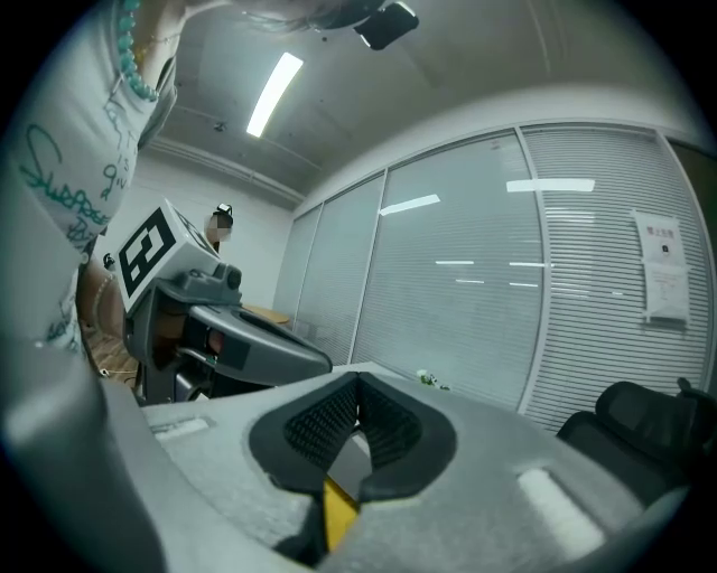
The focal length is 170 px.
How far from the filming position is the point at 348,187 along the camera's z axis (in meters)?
1.818

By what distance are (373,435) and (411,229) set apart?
1.207m

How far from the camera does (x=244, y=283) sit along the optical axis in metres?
2.604

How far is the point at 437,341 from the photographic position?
851 millimetres

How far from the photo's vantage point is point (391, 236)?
1.240 m

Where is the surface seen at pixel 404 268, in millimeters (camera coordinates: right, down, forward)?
(310, -130, 1105)

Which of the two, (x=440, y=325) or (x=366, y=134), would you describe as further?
(x=366, y=134)

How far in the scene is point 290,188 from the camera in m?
2.684

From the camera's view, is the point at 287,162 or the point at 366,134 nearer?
the point at 366,134

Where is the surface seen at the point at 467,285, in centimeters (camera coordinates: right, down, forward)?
(56.9, -0.8, 79.4)

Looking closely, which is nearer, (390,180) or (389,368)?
(389,368)

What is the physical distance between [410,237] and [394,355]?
792 mm

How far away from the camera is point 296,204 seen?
10.364 ft

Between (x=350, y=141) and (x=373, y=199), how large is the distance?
1663 mm

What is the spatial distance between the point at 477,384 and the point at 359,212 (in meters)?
1.655

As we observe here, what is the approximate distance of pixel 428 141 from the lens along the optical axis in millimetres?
1132

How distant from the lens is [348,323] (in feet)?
4.523
